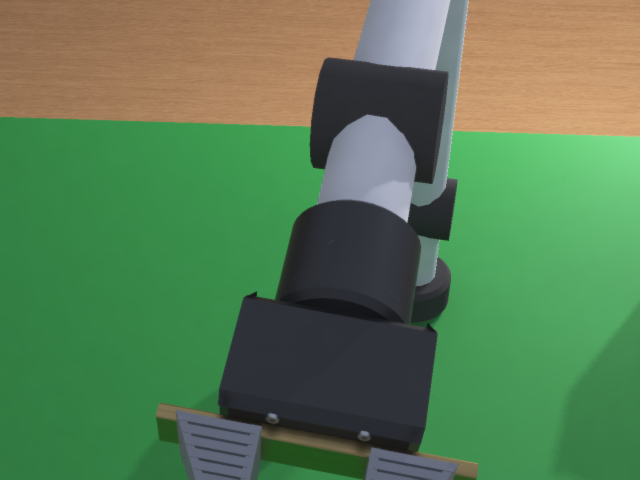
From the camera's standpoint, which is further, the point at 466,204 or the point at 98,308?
the point at 466,204

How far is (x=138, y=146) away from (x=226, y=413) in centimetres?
78.7

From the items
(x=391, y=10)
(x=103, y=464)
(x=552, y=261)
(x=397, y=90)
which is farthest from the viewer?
(x=552, y=261)

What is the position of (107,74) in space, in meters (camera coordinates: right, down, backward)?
(-0.512, -0.398, -2.543)

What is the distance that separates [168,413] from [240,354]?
3.4 cm

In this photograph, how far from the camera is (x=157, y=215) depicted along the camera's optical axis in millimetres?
1058

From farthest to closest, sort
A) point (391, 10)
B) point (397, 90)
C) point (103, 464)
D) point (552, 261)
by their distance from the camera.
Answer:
point (552, 261), point (103, 464), point (391, 10), point (397, 90)

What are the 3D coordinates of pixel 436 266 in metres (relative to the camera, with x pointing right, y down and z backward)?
(0.106, 0.024, -0.957)

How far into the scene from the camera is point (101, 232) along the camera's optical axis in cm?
103.7

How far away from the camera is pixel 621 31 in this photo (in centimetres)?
273.8

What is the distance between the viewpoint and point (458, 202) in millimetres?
1082

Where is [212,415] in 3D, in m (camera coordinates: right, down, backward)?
(-0.040, 0.065, -0.391)

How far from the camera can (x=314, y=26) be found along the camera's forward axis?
2730 mm

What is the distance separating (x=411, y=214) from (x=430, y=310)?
0.11m

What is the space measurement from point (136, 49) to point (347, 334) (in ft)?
7.66

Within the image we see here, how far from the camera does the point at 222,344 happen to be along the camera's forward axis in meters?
0.93

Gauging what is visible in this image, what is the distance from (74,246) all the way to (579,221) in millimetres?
501

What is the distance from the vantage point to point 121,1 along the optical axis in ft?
9.22

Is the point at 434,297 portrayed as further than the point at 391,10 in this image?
Yes

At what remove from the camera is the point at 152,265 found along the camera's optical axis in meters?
1.00

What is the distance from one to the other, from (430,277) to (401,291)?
0.52 meters

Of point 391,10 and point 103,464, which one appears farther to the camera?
point 103,464

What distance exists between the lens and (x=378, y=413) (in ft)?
1.26
